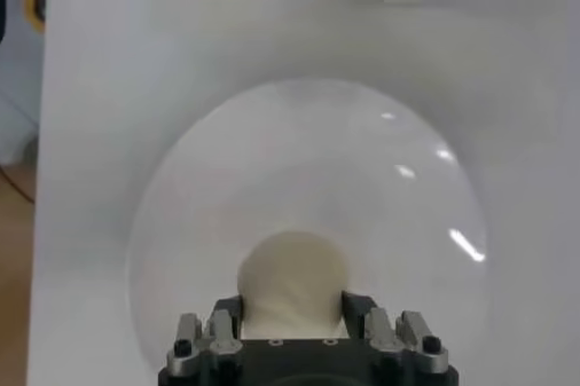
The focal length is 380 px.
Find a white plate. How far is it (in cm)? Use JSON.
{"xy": [182, 195], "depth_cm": 29.3}
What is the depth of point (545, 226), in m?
0.398
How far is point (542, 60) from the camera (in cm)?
38.6
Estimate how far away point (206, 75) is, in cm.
31.1
